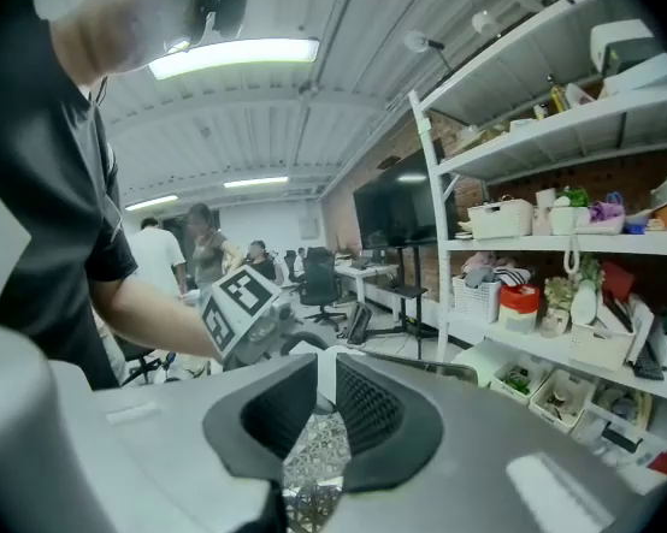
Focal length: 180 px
the spot at x=296, y=336 or the spot at x=314, y=265 nearer to camera
A. the spot at x=314, y=265
B. the spot at x=296, y=336
Answer: B. the spot at x=296, y=336
Out of the spot at x=304, y=240 and the spot at x=454, y=246, which is closer in?
A. the spot at x=304, y=240
B. the spot at x=454, y=246
Answer: B. the spot at x=454, y=246
What's the distance to the spot at x=474, y=236 from the camera position?
A. 131.1 cm
B. 71.5 cm
Answer: B. 71.5 cm
depth from camera for the spot at x=306, y=199
A. 282.4 cm
B. 493.7 cm
C. 161.5 cm
Answer: B. 493.7 cm
Report the depth value at the spot at x=482, y=314.
A. 233.1 cm
B. 133.5 cm
C. 407.3 cm
D. 76.4 cm
Answer: D. 76.4 cm
Estimate the real-world distance between the spot at x=314, y=265 and the spot at x=296, y=336.
A. 253.3 cm
B. 527.9 cm
Answer: A. 253.3 cm
